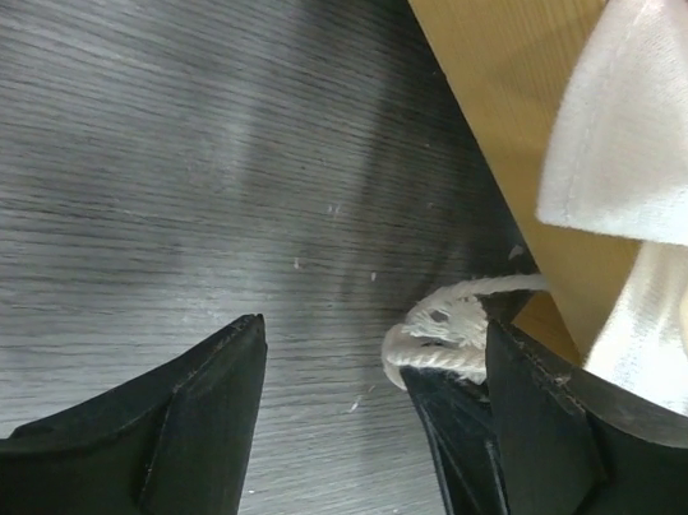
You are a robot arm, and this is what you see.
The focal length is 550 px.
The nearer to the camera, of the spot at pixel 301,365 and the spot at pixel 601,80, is the spot at pixel 601,80.
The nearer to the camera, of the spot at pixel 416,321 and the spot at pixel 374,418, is the spot at pixel 416,321.
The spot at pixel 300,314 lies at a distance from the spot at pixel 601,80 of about 133 millimeters.
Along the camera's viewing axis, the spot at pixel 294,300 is 195 millimeters out.
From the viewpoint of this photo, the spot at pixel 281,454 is 212 millimeters away.
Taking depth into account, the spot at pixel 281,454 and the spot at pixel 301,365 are 37 millimeters apart.
